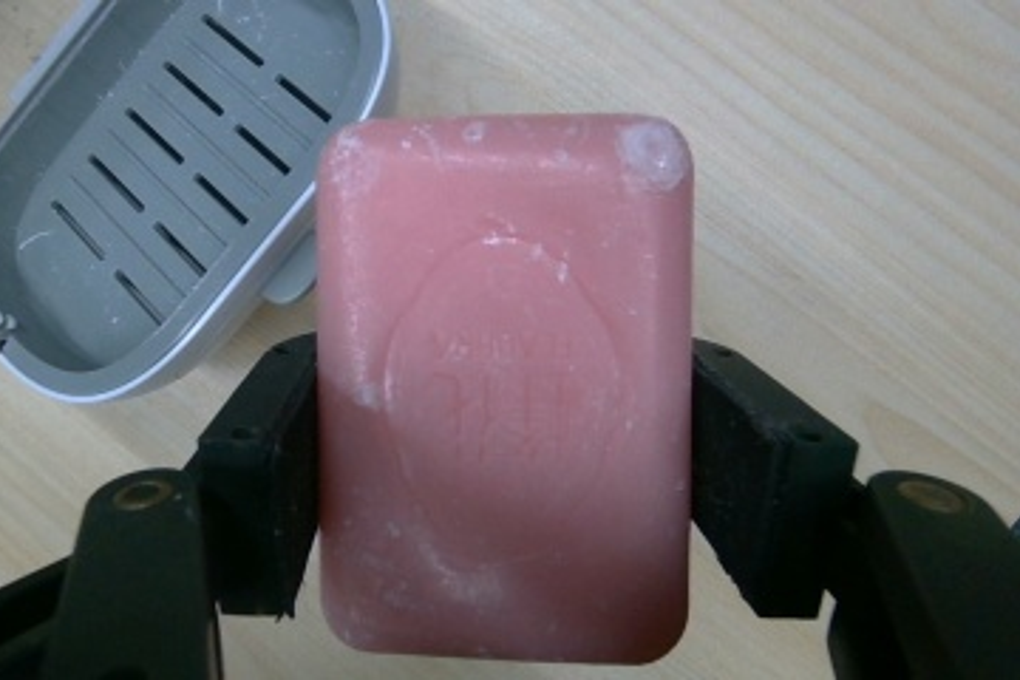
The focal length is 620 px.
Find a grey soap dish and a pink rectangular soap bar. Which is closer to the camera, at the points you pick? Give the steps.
Grey soap dish: pixel (120, 145), depth ≈ 16.7 cm
Pink rectangular soap bar: pixel (505, 222), depth ≈ 7.8 cm
Comparison: 7.8 < 16.7
Answer: pink rectangular soap bar
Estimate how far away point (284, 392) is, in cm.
8.0
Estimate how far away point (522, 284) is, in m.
0.079
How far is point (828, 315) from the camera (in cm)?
18.7
